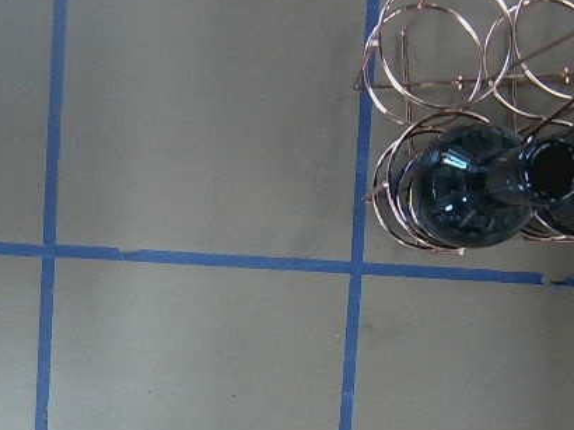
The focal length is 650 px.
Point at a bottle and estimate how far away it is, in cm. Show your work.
Position in the image: (475, 189)
Edge pixels: (492, 125), (492, 244)
Apparent span = 244 − 125 = 119 px
Actual span ≈ 6.4 cm
Depth = focal length × actual span ÷ apparent span = 650 × 6.4 ÷ 119 = 35.0 cm
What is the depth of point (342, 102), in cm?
52.1
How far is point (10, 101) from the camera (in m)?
0.507
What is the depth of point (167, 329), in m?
0.526
